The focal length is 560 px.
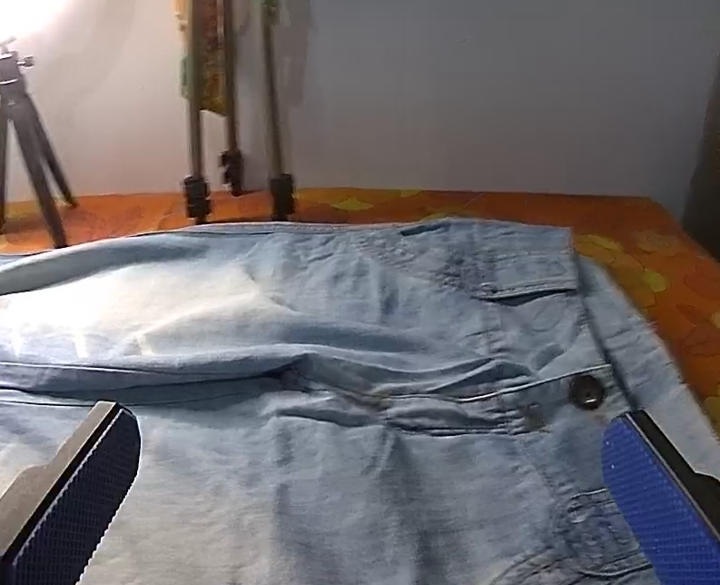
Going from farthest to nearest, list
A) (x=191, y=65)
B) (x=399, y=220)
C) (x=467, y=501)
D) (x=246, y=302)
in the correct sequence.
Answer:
1. (x=399, y=220)
2. (x=191, y=65)
3. (x=246, y=302)
4. (x=467, y=501)

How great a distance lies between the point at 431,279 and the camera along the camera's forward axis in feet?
1.394

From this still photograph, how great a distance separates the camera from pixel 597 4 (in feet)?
1.725

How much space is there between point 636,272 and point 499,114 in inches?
9.34

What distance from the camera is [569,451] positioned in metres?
0.304

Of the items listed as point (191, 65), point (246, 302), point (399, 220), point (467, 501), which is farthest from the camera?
point (399, 220)

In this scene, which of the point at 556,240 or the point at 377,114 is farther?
the point at 377,114

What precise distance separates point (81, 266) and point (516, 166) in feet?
1.583

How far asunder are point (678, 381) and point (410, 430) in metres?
0.177

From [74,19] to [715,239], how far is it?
2.793 ft

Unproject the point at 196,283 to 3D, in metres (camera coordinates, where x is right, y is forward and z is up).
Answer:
(-0.125, 0.417, 0.006)

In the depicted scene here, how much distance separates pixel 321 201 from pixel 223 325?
0.282 metres

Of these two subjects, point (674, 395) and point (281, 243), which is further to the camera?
point (281, 243)

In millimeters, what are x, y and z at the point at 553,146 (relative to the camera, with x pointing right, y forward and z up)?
(229, 619, 170)

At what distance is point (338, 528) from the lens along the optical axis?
0.265m

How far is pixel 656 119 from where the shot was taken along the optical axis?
1.960ft

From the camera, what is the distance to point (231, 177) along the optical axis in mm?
612

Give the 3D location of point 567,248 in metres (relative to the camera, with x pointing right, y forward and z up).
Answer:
(0.176, 0.452, 0.036)

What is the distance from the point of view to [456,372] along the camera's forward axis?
351 mm

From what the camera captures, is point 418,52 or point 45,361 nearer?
point 45,361

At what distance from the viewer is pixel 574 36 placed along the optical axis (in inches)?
21.63

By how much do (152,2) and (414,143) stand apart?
33.0cm

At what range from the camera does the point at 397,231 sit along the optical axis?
0.480 m
